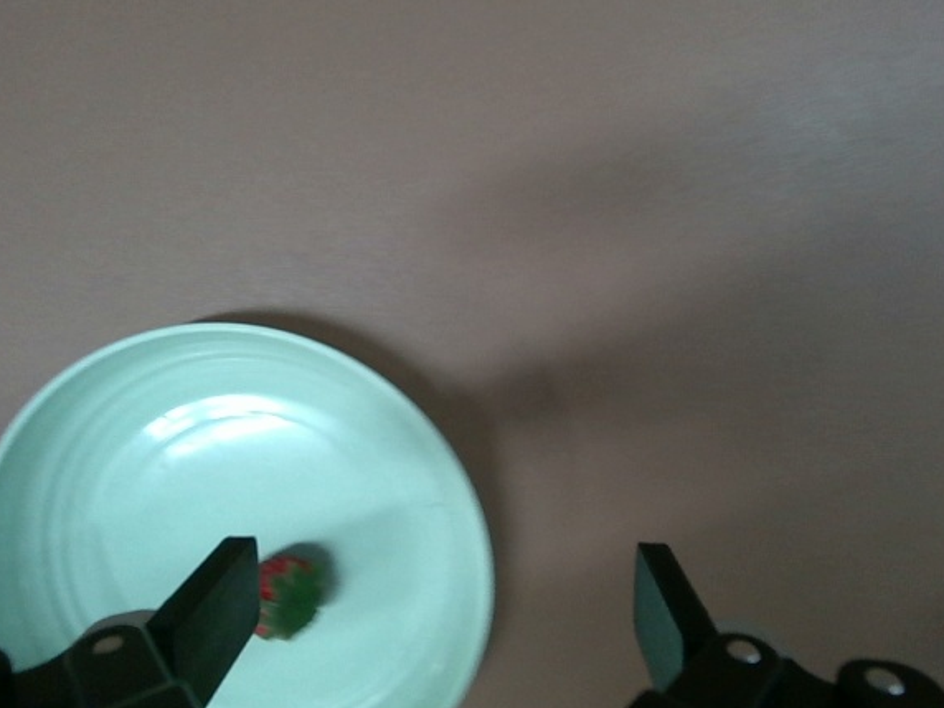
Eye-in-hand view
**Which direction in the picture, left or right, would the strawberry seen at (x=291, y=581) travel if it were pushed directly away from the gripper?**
Left

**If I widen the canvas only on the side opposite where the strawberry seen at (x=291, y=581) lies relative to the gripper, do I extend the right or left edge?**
Right

